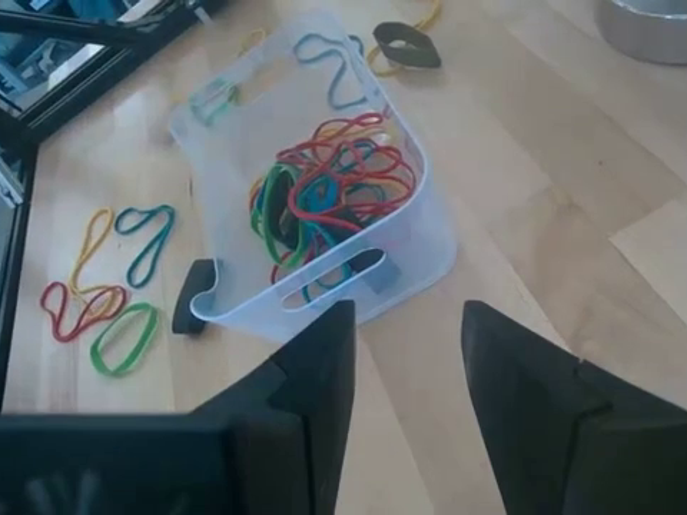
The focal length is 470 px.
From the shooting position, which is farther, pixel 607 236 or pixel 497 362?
pixel 607 236

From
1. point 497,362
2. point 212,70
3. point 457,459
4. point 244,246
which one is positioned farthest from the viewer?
point 212,70

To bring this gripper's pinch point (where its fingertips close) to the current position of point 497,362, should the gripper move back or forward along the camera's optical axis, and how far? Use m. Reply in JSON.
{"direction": "back", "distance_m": 0.023}

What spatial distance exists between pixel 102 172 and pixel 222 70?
0.582 ft

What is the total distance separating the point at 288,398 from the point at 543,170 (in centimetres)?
24.8

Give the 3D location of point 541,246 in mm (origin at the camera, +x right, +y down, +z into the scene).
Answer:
(107, -6, 246)

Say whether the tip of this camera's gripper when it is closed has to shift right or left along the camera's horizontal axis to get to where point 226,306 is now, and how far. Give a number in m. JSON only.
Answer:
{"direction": "left", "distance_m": 0.098}

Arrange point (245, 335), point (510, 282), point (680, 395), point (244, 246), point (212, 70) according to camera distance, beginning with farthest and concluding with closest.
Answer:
point (212, 70), point (244, 246), point (245, 335), point (510, 282), point (680, 395)

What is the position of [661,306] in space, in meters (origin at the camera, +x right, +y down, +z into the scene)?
(0.145, 0.023, 0.204)

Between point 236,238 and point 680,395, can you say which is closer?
point 680,395

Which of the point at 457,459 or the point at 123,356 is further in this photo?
the point at 123,356

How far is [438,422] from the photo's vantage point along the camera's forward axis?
229 millimetres

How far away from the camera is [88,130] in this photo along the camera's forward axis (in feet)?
1.997

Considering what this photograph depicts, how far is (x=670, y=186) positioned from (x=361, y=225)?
0.534 ft

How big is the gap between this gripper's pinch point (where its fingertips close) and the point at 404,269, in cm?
14.2

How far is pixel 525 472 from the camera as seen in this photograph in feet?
0.247

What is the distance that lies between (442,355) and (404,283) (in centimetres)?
4.6

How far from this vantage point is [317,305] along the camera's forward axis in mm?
243

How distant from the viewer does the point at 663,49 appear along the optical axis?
25.3 cm

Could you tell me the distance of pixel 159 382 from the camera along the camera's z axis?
1.091 feet

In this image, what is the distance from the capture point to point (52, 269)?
0.481 metres

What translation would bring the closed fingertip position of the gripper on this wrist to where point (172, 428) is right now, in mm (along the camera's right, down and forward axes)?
(-28, -6, -74)

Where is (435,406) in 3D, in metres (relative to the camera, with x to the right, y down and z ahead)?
(0.047, 0.076, 0.233)

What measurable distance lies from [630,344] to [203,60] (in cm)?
52.3

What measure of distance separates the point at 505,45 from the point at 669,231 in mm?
185

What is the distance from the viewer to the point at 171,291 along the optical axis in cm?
37.5

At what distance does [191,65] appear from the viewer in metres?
0.555
